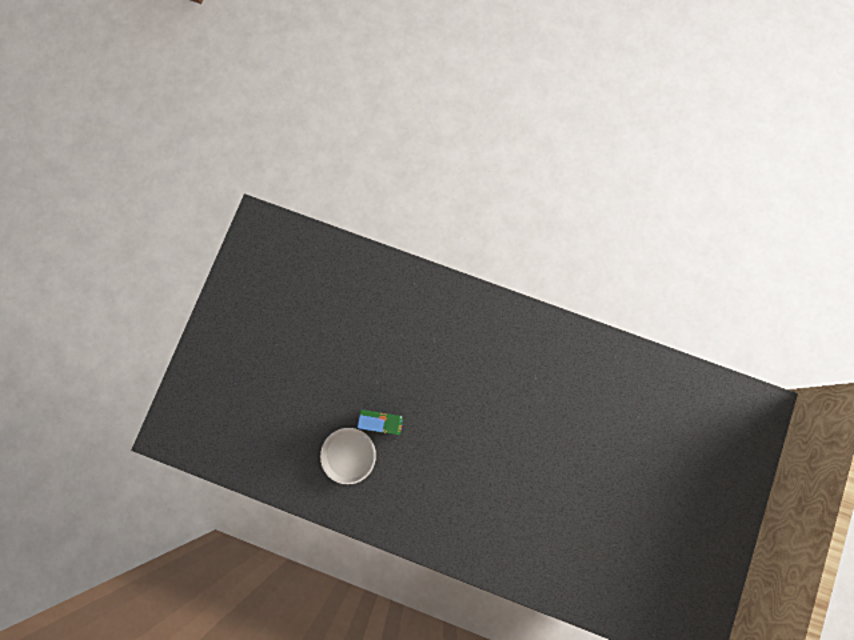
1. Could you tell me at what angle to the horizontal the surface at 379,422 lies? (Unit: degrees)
Approximately 0°.
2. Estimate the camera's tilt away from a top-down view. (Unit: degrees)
Approximately 9°.
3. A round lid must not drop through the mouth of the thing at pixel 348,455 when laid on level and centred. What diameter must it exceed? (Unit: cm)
Approximately 9.5 cm.
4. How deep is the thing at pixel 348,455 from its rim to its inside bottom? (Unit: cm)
Approximately 2.1 cm.
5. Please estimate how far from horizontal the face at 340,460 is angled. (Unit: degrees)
Approximately 0°.
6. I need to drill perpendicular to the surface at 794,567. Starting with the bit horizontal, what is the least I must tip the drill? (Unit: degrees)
Approximately 0°.
